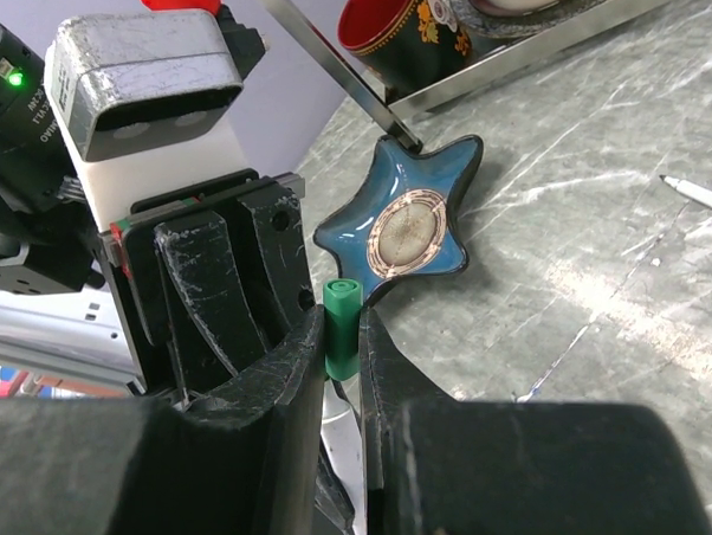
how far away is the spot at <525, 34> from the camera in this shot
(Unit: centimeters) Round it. Approximately 44 cm.
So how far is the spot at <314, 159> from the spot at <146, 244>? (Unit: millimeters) That's roughly 568 mm.
